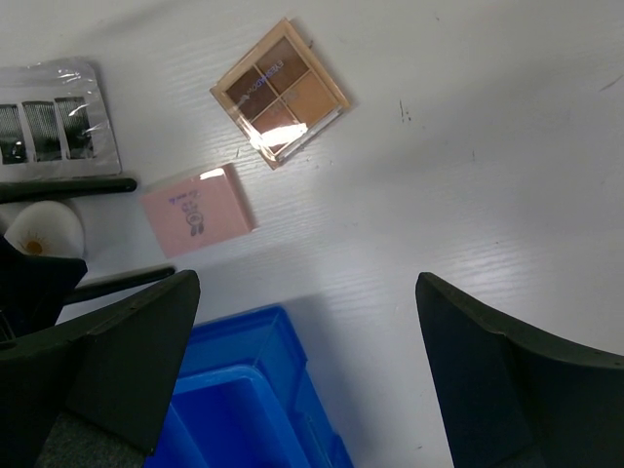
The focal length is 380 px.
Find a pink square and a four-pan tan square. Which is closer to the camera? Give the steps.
Pink square: pixel (200, 212), depth ~ 28.0 cm
Four-pan tan square: pixel (280, 97), depth ~ 25.0 cm
Comparison: 25.0 < 28.0
Answer: four-pan tan square
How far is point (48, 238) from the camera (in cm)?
29.0
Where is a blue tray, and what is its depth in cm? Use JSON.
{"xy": [246, 409], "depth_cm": 33.7}
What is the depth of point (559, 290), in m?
0.270
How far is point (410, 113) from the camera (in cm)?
24.8
